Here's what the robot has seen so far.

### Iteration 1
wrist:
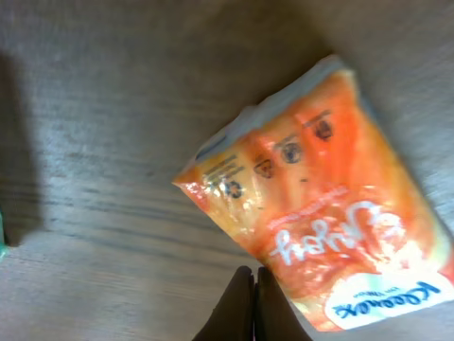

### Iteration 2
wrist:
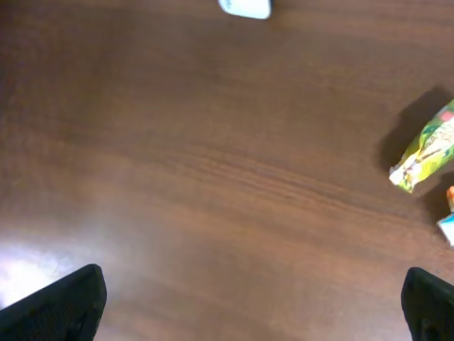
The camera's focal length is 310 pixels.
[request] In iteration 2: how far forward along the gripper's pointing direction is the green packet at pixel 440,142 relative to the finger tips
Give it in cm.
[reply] 28.5 cm
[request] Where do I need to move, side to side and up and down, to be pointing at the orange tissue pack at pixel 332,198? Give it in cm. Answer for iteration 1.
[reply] right: 2.2 cm, up: 2.8 cm
